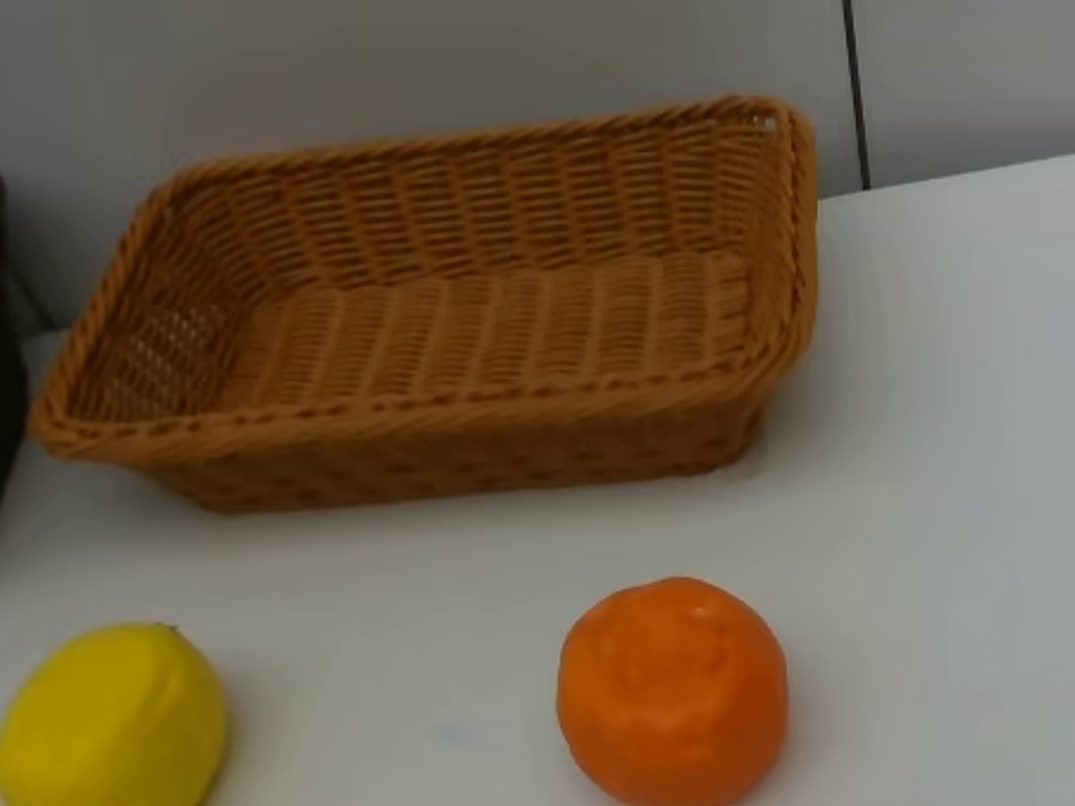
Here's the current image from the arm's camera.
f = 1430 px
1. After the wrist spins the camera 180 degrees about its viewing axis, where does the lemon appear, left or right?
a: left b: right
b
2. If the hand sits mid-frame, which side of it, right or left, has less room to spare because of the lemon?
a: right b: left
b
